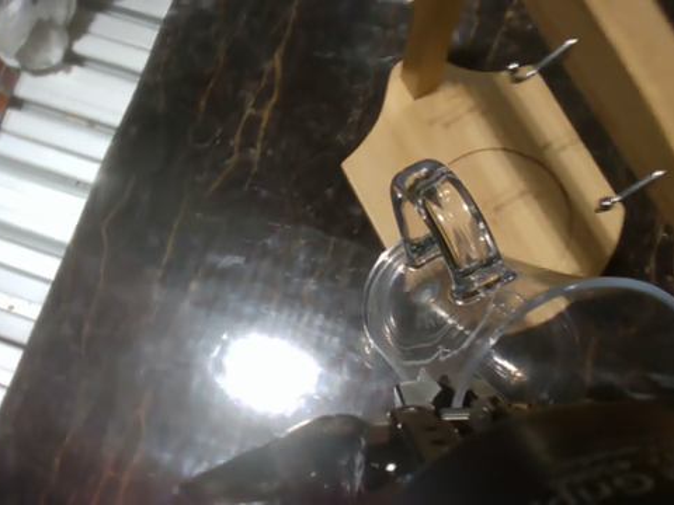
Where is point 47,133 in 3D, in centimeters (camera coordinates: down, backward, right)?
(-8.4, -45.3, -20.6)

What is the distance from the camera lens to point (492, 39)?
459mm

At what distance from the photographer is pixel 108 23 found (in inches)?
18.52

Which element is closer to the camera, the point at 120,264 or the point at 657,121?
the point at 657,121

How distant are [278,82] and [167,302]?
174mm

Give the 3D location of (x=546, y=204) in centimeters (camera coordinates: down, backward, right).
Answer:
(-3.2, -42.4, 13.9)

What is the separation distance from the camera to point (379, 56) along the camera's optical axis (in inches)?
18.05

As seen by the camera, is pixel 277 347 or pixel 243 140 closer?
pixel 277 347

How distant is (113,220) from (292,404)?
0.175m

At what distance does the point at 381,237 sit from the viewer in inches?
16.62

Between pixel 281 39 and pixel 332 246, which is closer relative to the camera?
pixel 332 246

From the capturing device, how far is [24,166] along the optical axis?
1.470ft

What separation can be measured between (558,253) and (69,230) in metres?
0.329

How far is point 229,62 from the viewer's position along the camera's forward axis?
0.460 m

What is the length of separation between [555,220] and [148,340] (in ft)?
0.918

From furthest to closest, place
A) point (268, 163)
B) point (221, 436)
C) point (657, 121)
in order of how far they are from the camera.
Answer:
point (268, 163)
point (221, 436)
point (657, 121)

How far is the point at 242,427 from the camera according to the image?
406 millimetres

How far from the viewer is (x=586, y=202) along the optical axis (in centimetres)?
42.3

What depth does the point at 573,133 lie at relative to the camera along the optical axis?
0.435 metres

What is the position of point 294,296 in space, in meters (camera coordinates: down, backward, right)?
(0.030, -0.423, -0.029)

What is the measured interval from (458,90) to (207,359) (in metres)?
0.250

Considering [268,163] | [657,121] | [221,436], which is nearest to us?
[657,121]

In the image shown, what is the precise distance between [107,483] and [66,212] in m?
0.182
